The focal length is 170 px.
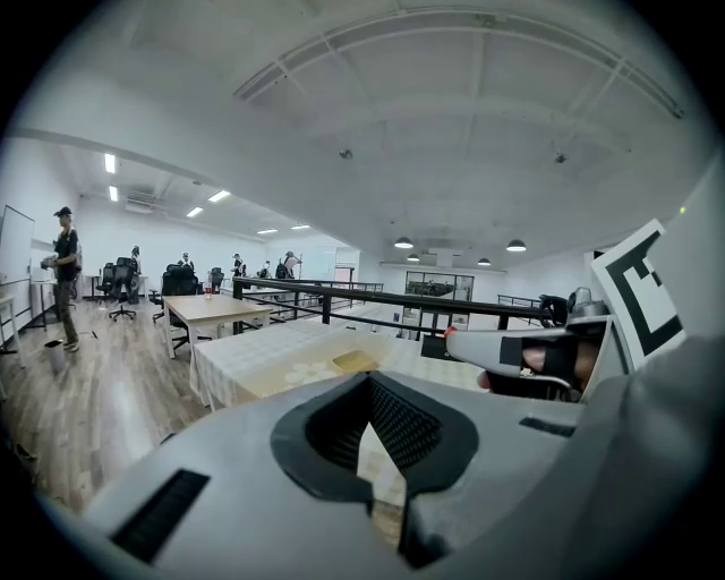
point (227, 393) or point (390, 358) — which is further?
point (390, 358)

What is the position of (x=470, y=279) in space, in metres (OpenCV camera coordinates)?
(4.706, -0.326, 6.849)

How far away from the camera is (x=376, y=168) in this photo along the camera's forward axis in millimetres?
3175

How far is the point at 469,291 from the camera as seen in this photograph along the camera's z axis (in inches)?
271.57

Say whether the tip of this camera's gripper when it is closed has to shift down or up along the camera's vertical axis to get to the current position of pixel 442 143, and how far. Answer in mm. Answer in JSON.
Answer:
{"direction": "up", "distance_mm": 2590}

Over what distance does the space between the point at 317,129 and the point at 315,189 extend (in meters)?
1.095

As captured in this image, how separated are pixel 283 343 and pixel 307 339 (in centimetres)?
13.9

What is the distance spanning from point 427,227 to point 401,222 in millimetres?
959

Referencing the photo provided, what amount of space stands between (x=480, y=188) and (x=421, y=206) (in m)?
1.631

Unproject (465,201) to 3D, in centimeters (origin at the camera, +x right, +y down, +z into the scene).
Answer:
(265.9, -225.8, 385.9)

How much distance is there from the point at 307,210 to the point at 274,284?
1.976m

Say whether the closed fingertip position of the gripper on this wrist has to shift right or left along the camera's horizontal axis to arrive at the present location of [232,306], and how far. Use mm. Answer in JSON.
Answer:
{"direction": "left", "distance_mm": 1286}

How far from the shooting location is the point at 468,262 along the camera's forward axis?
263.54 inches

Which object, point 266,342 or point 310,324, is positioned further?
point 310,324

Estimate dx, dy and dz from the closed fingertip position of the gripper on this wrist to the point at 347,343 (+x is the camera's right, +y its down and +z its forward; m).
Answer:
(-0.098, 0.255, 0.782)

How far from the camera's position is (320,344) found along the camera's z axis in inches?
32.76

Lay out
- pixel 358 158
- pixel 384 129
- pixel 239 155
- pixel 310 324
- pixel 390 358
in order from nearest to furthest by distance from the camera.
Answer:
pixel 390 358 < pixel 310 324 < pixel 239 155 < pixel 384 129 < pixel 358 158

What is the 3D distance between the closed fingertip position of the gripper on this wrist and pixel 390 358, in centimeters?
70.9

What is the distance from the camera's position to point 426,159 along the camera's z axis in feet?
9.144

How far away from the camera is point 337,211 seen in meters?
3.793

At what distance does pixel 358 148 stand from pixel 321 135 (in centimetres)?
72.3

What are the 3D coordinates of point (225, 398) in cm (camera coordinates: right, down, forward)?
(-50.2, 40.7, 45.7)

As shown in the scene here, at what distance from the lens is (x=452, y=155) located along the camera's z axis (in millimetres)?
2577

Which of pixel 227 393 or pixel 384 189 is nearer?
pixel 227 393

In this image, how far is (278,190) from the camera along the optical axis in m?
2.314

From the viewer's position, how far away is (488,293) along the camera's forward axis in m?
6.579

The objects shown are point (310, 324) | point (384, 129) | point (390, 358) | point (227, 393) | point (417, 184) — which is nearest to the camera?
point (227, 393)
